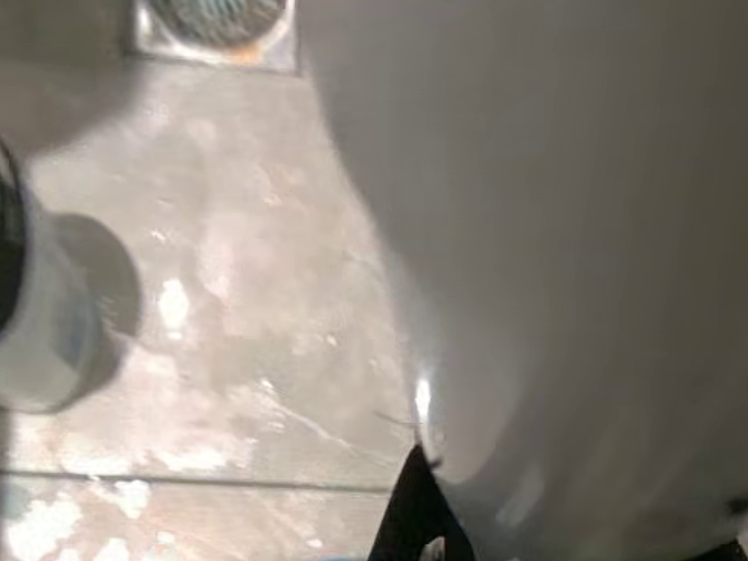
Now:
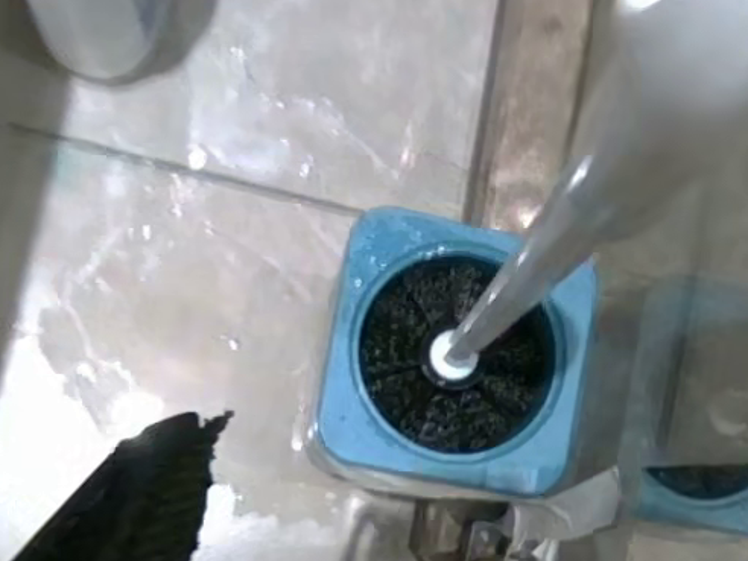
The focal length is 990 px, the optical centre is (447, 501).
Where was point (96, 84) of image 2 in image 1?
[34, 414]
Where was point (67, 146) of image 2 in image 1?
[15, 479]
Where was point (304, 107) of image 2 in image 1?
[241, 393]
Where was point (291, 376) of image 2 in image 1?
out of view
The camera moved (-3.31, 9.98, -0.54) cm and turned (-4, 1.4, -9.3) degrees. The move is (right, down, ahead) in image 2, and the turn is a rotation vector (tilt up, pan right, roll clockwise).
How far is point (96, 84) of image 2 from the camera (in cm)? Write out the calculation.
Same point in image 1: (34, 414)
Lens distortion: small
Without the rotation = (34, 414) rotated by (4, -1.4, 9.3) degrees = (26, 274)
Parallax in y = 274 - 84 = 190 px
Pixels from centre = 274 - 501 = -227 px
Depth = (focal length × move down - pixels from centre × move ahead) / parallax = (990 × 9.98 - (-227) × (-0.54)) / 190 = (9880.2 - 122.58) / 190 = 9757.62 / 190 = 51.4 cm
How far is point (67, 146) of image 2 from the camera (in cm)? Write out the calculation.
Same point in image 1: (15, 479)
Lens distortion: small
Without the rotation = (15, 479) rotated by (4, -1.4, 9.3) degrees = (-2, 336)
Parallax in y = 336 - 146 = 190 px
Pixels from centre = 336 - 501 = -165 px
Depth = (focal length × move down - pixels from centre × move ahead) / parallax = (990 × 9.98 - (-165) × (-0.54)) / 190 = (9880.2 - 89.1) / 190 = 9791.1 / 190 = 51.5 cm
